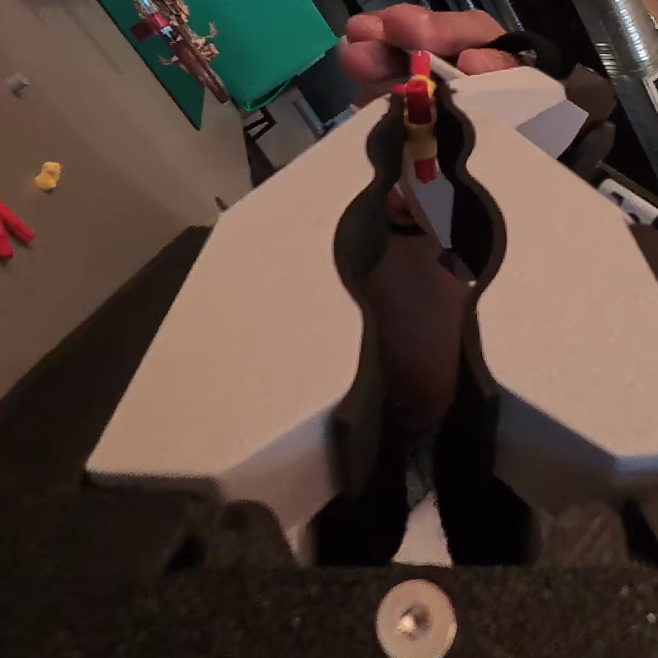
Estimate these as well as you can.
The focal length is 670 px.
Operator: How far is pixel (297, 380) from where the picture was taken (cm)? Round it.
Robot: 8 cm.
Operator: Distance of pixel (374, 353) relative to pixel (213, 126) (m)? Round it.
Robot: 0.88 m.
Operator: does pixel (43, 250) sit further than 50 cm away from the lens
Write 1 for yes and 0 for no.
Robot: 0
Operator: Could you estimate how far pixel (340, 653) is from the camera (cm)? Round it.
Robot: 6 cm.
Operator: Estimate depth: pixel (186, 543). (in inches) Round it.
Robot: 3 in.
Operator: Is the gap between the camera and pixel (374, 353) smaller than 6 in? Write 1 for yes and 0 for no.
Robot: 1
